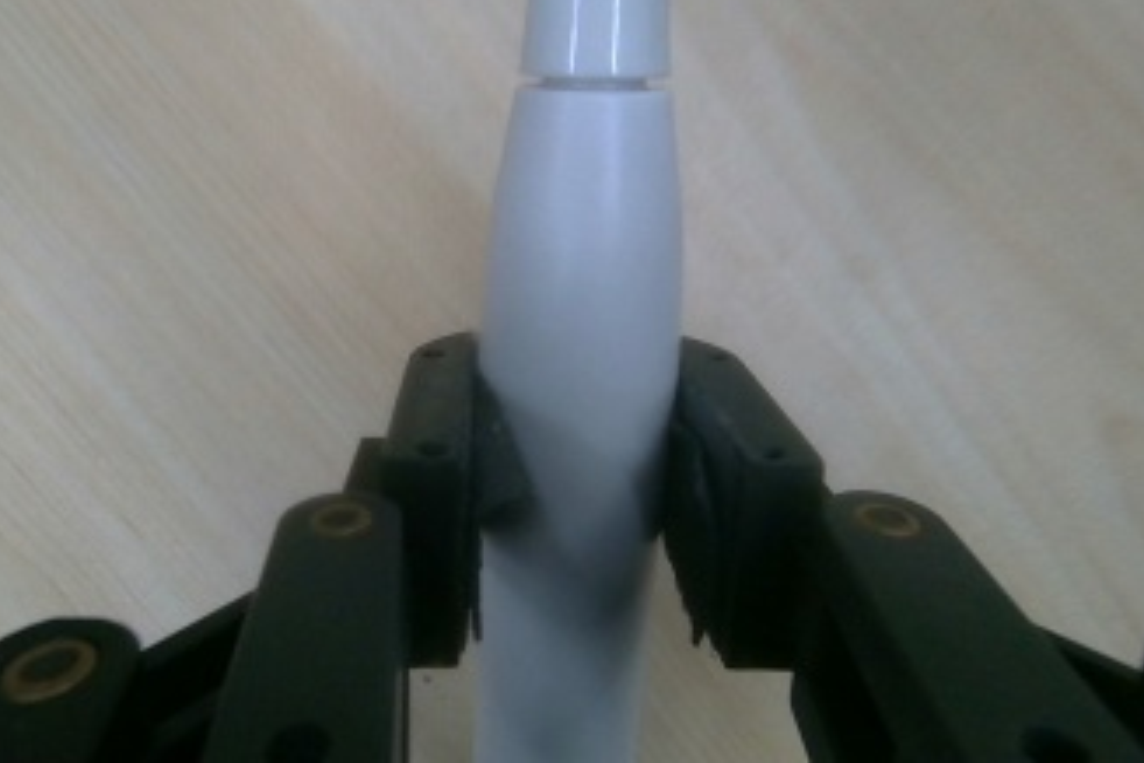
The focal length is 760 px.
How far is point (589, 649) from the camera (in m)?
0.095
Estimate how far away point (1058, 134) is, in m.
0.141
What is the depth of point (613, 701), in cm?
10.1
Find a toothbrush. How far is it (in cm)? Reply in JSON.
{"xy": [582, 323], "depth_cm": 8.2}
